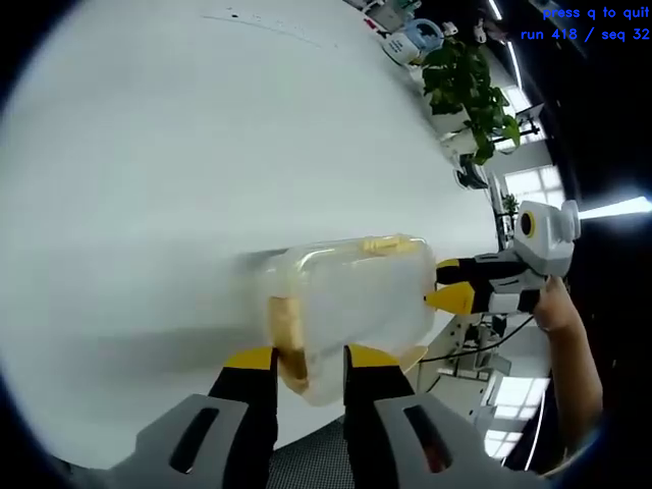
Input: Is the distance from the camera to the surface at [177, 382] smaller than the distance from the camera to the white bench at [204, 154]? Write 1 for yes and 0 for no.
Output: 1
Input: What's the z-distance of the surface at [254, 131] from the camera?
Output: 18.3 centimeters.
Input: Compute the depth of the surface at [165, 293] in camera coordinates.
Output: 12.6 centimeters.
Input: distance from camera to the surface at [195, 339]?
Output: 13.5 centimeters.
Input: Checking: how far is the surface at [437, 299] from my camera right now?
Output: 18.0 centimeters.
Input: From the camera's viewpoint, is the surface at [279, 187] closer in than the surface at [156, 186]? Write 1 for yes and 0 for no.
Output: 0
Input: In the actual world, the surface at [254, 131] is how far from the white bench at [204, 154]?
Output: 5.7 centimeters.
